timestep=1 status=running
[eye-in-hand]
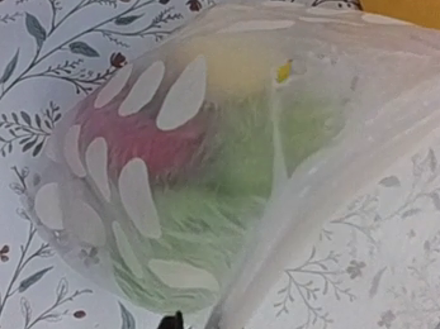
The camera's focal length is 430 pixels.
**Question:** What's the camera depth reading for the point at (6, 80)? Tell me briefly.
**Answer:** 27.5 cm from the camera.

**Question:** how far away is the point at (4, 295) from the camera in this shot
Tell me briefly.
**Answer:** 26.4 cm.

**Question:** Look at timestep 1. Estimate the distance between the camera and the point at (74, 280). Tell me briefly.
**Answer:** Somewhere near 28.0 cm.

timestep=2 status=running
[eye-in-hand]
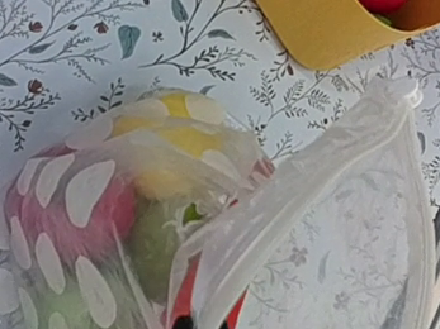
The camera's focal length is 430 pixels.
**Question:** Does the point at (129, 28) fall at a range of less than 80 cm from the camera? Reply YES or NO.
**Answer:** YES.

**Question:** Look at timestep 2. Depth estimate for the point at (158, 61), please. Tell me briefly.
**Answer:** Close to 35.3 cm.

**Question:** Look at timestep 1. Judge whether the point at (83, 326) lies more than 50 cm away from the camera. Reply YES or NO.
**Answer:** NO.

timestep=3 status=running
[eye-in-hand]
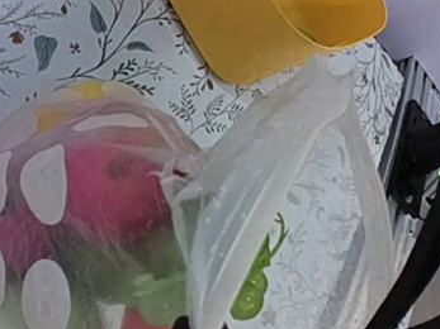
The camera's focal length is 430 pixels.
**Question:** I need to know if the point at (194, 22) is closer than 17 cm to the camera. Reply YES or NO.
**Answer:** NO.

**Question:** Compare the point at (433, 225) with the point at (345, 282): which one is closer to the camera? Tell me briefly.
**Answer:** The point at (433, 225), it seems.

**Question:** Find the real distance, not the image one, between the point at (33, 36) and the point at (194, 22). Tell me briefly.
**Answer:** Looks like 14.8 cm.

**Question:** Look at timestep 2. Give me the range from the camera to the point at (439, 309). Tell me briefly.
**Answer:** Close to 42.1 cm.

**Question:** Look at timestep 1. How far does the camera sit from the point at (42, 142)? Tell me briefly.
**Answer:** Maybe 28.1 cm.

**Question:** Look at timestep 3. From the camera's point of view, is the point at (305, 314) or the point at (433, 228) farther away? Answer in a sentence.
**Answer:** The point at (305, 314) is more distant.

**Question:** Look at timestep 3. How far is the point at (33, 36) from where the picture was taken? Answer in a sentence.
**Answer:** That's 31.0 cm.

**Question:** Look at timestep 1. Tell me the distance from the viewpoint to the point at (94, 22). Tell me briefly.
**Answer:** 29.8 cm, roughly.

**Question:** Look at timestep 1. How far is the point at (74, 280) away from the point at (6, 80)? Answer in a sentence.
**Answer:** I'd say 14.8 cm.

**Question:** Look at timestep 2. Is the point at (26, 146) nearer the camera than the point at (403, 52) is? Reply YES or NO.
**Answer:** YES.

